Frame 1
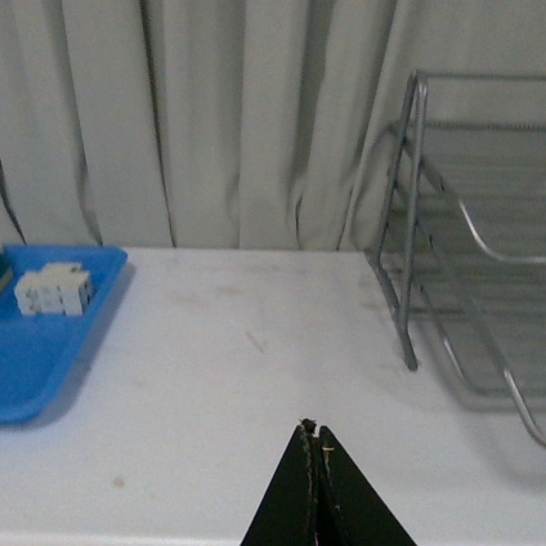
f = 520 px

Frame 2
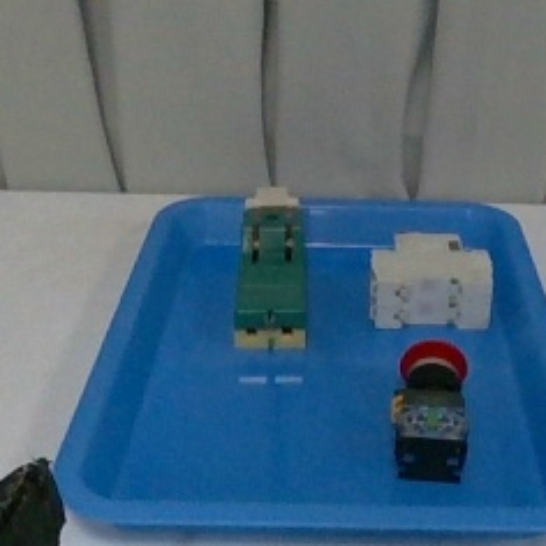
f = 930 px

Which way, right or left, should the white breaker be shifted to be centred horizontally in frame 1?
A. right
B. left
A
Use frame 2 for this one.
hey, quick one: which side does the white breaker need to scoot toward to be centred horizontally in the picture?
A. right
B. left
B
